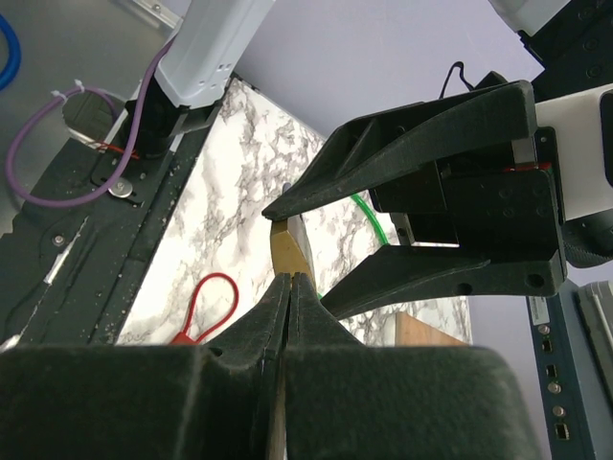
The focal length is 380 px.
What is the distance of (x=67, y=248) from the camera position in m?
0.43

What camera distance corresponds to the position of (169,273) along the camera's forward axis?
19.41 inches

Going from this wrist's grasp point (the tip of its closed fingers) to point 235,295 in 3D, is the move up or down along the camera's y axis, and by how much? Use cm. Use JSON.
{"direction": "down", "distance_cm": 7.1}

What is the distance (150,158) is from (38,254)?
0.19 metres

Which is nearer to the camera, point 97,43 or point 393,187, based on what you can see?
point 393,187

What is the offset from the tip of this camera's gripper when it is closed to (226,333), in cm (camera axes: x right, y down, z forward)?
(-1.3, 0.4, -6.2)

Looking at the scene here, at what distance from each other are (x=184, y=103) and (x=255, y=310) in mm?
376

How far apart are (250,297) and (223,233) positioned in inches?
4.10

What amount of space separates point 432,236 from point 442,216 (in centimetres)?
1.8

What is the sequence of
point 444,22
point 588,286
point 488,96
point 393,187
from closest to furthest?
point 488,96 < point 393,187 < point 588,286 < point 444,22

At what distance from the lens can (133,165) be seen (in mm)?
512

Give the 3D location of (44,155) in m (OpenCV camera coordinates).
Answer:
(-0.321, -0.093, 0.451)

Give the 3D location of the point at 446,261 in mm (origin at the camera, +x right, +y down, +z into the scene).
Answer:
(71, 15, 194)

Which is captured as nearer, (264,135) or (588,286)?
(588,286)

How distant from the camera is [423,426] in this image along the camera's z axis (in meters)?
0.03

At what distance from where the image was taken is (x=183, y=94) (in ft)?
1.34

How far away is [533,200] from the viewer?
0.560 ft

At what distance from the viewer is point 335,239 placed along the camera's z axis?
0.71 m

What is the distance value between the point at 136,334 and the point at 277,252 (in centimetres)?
34.9

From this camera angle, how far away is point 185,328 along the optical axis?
0.47m

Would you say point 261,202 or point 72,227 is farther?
point 261,202

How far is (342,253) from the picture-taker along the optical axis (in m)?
0.71

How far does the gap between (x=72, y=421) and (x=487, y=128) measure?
0.17 meters

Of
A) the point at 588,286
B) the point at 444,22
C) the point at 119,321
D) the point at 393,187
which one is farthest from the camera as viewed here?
the point at 444,22

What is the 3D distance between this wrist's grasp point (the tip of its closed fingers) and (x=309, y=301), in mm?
40

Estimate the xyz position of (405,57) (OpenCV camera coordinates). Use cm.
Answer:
(17.5, -31.5, 67.6)

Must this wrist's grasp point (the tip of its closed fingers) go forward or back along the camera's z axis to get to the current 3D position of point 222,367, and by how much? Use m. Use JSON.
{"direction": "back", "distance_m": 0.108}
